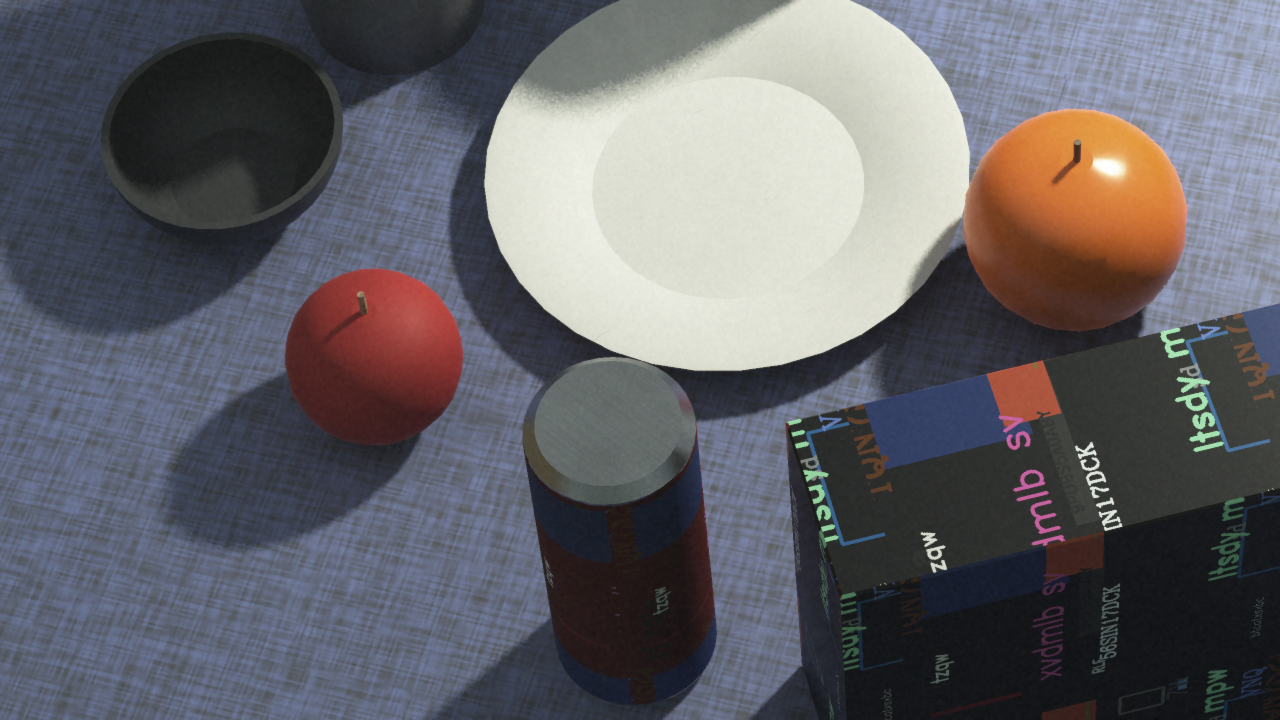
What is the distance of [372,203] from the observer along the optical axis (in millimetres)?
1525

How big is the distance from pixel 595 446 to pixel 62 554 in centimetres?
23.8

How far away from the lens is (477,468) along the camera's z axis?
1461 millimetres

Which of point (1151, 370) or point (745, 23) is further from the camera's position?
point (745, 23)

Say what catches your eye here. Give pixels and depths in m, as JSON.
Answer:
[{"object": "plate", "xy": [726, 178], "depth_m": 1.516}]

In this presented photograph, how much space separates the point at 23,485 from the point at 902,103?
1.095ft

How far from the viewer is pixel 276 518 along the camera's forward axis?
1.46m

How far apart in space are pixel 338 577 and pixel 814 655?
175 millimetres

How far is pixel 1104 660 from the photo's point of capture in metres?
1.32

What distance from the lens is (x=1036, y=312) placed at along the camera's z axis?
1.44 meters

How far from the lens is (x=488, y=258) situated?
1508mm

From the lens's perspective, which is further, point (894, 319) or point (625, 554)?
point (894, 319)

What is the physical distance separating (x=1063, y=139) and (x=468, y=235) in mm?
218

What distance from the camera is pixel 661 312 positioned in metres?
1.48

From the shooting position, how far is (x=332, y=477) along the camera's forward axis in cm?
146.3

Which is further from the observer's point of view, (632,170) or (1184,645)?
(632,170)

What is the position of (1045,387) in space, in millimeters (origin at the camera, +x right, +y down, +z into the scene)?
(121, 8, 1288)

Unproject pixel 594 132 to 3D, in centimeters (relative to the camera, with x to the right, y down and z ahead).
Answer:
(-1.6, -8.1, 152.8)
